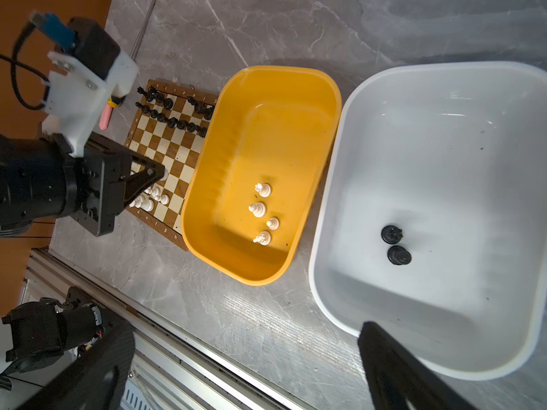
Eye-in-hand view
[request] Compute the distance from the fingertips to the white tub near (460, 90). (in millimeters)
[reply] Approximately 288 millimetres
